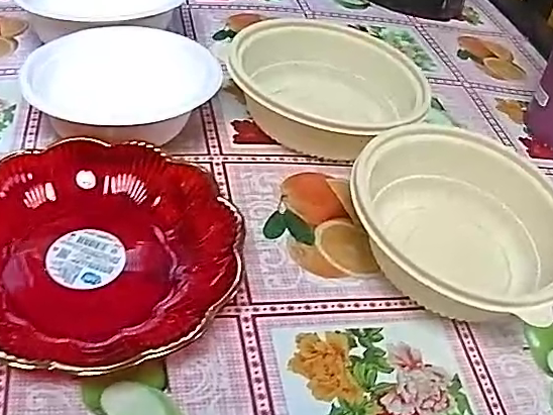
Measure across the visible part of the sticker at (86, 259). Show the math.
True span ≈ 4.5 cm
Endpoints: (44, 259), (126, 259)
Span in the image = 126 - 44 = 82 px
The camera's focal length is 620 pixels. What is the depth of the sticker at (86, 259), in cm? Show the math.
Depth = focal length * true span / span in the image = 620 * 4.5 / 82 = 34.0 cm
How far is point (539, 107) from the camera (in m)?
0.467
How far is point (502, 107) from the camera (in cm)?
50.7
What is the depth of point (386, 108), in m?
0.442
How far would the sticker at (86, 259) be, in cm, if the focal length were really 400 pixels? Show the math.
Depth = focal length * true span / span in the image = 400 * 4.5 / 82 = 22.0 cm
